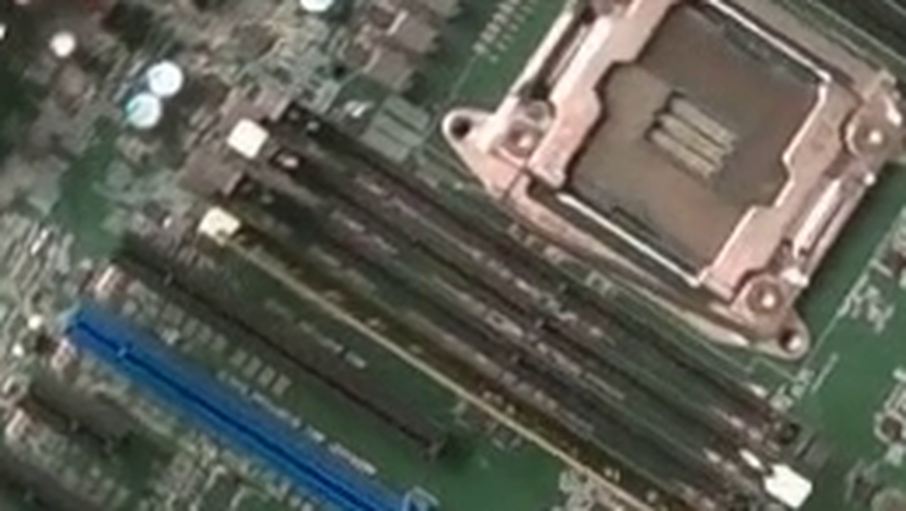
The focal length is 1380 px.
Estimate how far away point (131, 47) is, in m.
0.334
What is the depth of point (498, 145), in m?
0.330
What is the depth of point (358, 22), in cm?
33.5
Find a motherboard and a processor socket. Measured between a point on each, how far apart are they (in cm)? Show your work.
Motherboard: at (536, 211), depth ≈ 33.6 cm
Processor socket: at (690, 134), depth ≈ 33.6 cm
Gap across the image ≈ 4.2 cm
Depth gap = 33.6 − 33.6 = 0.0 cm
Total distance = √(gap across the image² + depth gap²) = √(4.2² + 0.0²) = 4.2 cm
